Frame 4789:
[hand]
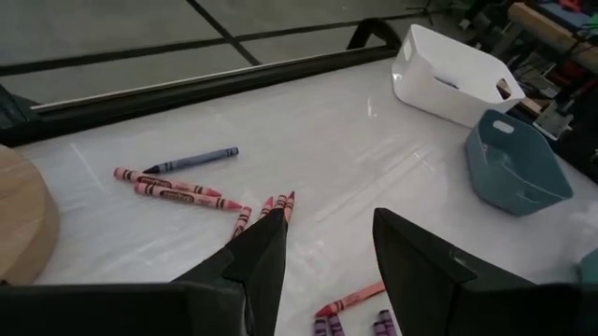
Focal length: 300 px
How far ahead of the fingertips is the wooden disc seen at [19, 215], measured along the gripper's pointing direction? 0.067 metres
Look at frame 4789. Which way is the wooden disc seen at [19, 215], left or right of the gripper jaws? Left
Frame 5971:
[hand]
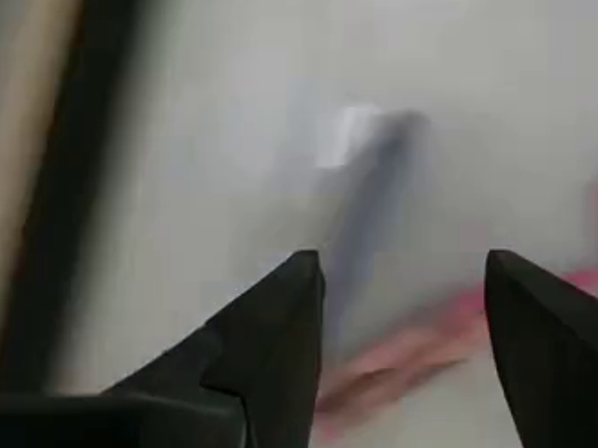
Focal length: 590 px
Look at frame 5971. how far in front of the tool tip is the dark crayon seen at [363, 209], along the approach 0.089 metres
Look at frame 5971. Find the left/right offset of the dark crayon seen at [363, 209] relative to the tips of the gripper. 0.006 metres left
